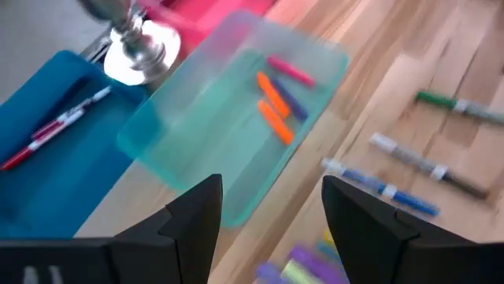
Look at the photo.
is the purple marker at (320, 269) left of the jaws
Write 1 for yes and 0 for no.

0

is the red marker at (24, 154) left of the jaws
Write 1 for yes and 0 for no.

1

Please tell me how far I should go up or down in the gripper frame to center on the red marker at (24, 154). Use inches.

down by 3.4 inches

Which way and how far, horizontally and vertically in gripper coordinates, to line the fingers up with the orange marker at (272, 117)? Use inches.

right by 0.6 inches / down by 1.2 inches

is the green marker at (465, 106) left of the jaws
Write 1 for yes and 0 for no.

0

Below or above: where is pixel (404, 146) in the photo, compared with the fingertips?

above

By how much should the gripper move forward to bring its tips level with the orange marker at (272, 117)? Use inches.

9.8 inches

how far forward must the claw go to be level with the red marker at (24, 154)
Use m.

0.254 metres

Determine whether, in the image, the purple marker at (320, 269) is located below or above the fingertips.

below

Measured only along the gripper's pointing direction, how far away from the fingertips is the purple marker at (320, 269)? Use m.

0.111 metres

